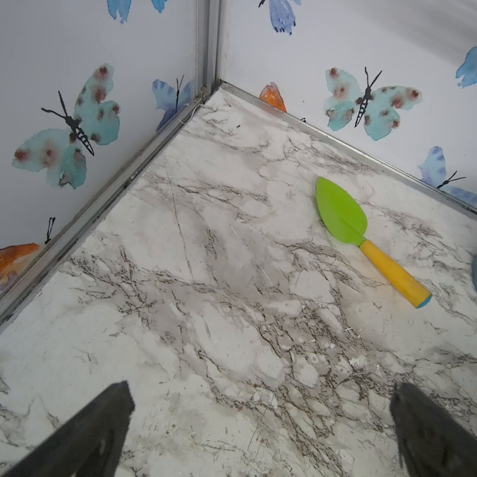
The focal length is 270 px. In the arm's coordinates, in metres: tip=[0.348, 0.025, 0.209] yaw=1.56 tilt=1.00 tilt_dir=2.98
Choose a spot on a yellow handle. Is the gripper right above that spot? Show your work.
Yellow handle: pixel (394, 274)
Spot straight below the gripper: (212, 401)
Error right in the image ≈ 0.223 m
Error up in the image ≈ 0.135 m
Image right, in the arm's axes = (cos(yaw), sin(yaw)) = (cos(1.56), sin(1.56)) = (0.011, 1.000)
Image up, in the arm's axes = (-sin(yaw), cos(yaw)) = (-1.000, 0.011)
Move = error right × image right + error up × image up = 0.223 × (0.011, 1.000) + 0.135 × (-1.000, 0.011) = (-0.133, 0.224) m
Goal = tip + move = (0.348, 0.025) + (-0.133, 0.224) = (0.215, 0.249) m
Length of the move = √((-0.133)² + 0.224²) = 0.261 m
Lined up (within 0.02 m)? 0.261 ≥ 0.02, so no
